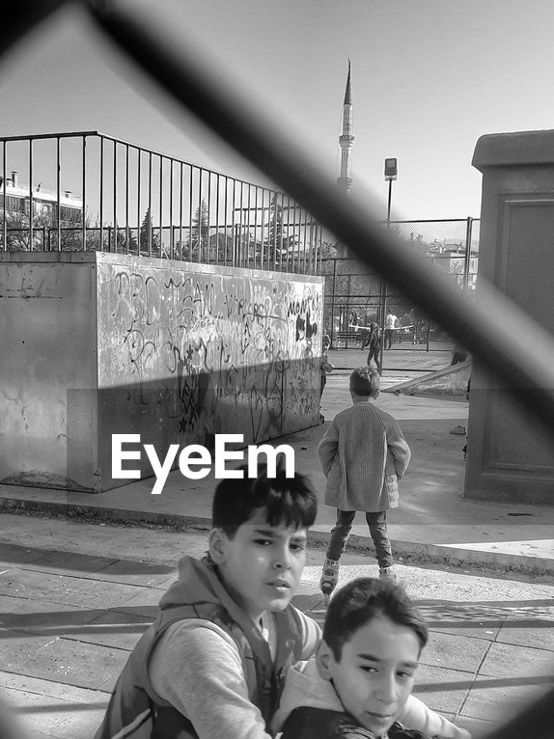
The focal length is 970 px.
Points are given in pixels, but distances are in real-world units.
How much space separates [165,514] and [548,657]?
3404 millimetres

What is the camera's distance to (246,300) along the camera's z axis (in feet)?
36.8

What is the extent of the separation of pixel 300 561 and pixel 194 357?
8140mm

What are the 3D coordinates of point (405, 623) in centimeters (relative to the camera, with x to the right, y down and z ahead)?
(23, 44, 169)

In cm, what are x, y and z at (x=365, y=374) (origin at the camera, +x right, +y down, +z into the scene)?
(49, 3, 549)

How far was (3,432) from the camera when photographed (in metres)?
8.25

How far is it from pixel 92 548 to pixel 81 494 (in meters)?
1.54

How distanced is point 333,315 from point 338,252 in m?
22.0

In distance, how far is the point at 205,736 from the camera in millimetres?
1402

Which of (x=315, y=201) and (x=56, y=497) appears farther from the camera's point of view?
(x=56, y=497)

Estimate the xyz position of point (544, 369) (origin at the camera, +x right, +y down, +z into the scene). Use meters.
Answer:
(0.13, 0.00, 0.48)

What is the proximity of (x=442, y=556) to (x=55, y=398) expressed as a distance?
3.59 m

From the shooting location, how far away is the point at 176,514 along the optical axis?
712cm

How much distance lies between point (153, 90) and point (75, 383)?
7.69 meters

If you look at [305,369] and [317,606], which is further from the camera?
[305,369]

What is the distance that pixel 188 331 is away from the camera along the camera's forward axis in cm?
970

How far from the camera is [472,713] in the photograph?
3.76 m

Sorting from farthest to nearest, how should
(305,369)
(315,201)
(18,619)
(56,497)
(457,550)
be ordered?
(305,369) → (56,497) → (457,550) → (18,619) → (315,201)

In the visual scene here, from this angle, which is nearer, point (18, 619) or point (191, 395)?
point (18, 619)

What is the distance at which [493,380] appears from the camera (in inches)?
20.7

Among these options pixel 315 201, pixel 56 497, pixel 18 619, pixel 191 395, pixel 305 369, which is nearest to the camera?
pixel 315 201

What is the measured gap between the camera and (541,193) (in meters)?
7.78

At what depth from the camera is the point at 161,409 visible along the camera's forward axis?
913cm
